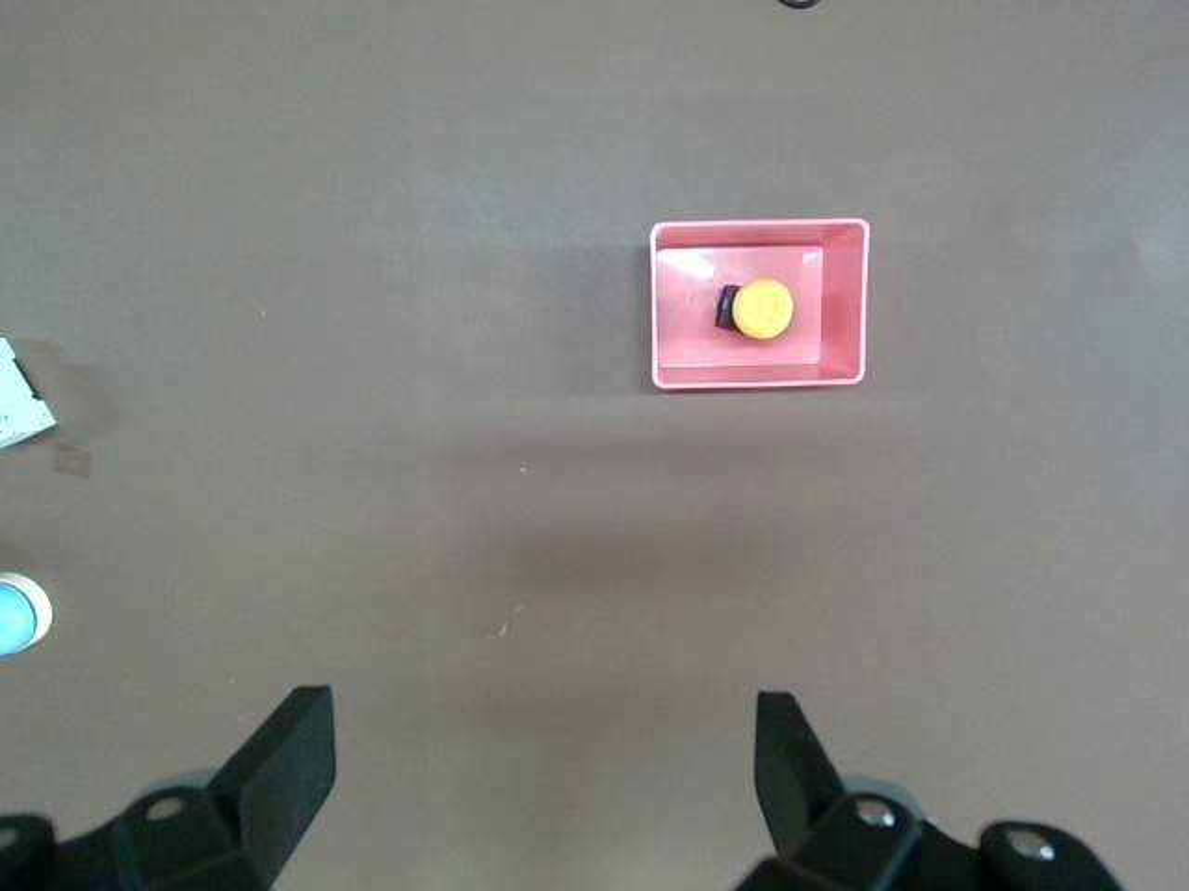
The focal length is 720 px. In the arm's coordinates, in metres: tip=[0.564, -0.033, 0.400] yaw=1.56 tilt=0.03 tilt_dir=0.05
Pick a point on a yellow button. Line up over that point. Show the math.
Yellow button: pixel (762, 310)
Spot straight below the gripper: (579, 451)
Offset right in the picture ≈ 0.122 m
Offset up in the picture ≈ 0.103 m
Picture right, in the arm's axes = (cos(yaw), sin(yaw)) = (cos(1.56), sin(1.56)) = (0.011, 1.000)
Picture up, in the arm's axes = (-sin(yaw), cos(yaw)) = (-1.000, 0.011)
Move = offset right * picture right + offset up * picture up = 0.122 * (0.011, 1.000) + 0.103 * (-1.000, 0.011) = (-0.102, 0.123) m
New position = tip + move = (0.564, -0.033) + (-0.102, 0.123) = (0.462, 0.090) m
Length of the move = sqrt((-0.102)^2 + 0.123^2) = 0.160 m
Lined up already (within 0.02 m)? 0.160 >= 0.02, so no
